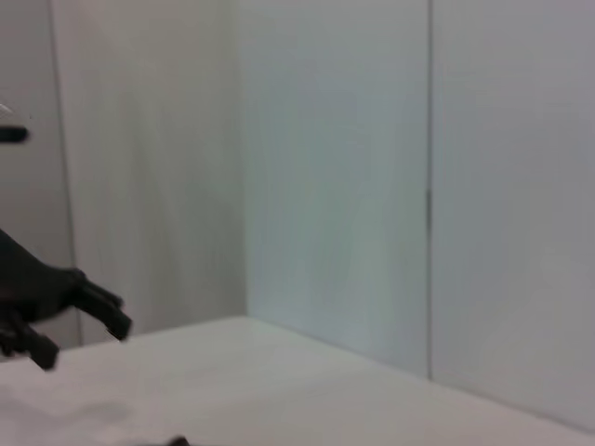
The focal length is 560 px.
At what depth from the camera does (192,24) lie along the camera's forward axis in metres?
1.26

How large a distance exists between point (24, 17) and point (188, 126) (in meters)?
0.77

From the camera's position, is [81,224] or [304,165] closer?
[304,165]

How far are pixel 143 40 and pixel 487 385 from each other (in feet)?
3.91

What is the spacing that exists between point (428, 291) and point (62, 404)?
1.352 feet

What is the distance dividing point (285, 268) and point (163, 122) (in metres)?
0.69

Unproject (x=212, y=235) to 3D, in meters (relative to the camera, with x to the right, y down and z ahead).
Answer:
(-0.203, 0.024, 1.254)

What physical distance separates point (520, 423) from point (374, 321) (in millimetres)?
221

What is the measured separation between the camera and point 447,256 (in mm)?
623

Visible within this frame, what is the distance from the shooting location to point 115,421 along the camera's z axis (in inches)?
21.68

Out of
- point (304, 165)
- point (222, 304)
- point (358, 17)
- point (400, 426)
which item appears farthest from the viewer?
point (222, 304)

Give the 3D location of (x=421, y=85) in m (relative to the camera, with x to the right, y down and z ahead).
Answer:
(0.132, -0.157, 0.633)

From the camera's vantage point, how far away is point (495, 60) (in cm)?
56.3

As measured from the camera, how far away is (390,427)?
1.744 ft

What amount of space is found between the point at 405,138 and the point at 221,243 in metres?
0.66

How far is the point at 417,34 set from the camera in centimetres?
63.3

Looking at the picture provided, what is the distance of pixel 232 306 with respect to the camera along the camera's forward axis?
1.21 metres

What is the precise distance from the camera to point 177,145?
1339 millimetres

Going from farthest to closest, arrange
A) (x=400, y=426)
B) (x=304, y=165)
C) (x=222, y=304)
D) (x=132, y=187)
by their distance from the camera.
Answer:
(x=132, y=187)
(x=222, y=304)
(x=304, y=165)
(x=400, y=426)

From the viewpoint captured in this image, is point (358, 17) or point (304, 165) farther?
point (304, 165)

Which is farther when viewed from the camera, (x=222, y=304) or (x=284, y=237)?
(x=222, y=304)

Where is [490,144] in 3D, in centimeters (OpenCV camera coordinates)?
(18.9, -8.1, 57.2)

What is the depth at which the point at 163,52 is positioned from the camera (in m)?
1.36
